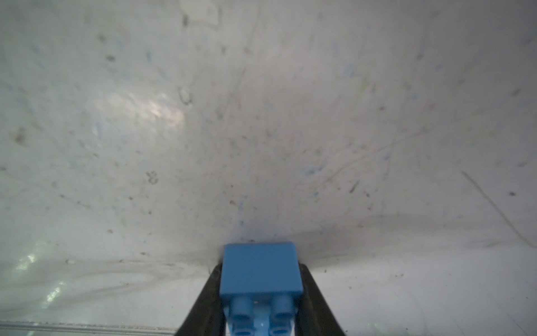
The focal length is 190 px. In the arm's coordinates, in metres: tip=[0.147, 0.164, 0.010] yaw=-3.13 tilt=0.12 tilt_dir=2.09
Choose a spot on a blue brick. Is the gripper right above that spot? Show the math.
Blue brick: at (260, 273)
Spot straight below the gripper: (263, 275)
Offset right in the image ~ -0.002 m
Offset up in the image ~ 0.020 m
Image right, in the arm's axes = (cos(yaw), sin(yaw)) = (cos(-3.13), sin(-3.13)) = (-1.000, -0.012)
Image up, in the arm's axes = (-sin(yaw), cos(yaw)) = (0.012, -1.000)
Move = offset right * image right + offset up * image up = -0.002 * (-1.000, -0.012) + 0.020 * (0.012, -1.000) = (0.002, -0.020) m
New position = tip + move = (0.147, 0.164) + (0.002, -0.020) = (0.149, 0.144) m
Length of the move = sqrt(0.002**2 + (-0.020)**2) = 0.02010 m
Lined up (within 0.02 m)? 0.02010 >= 0.02, so no
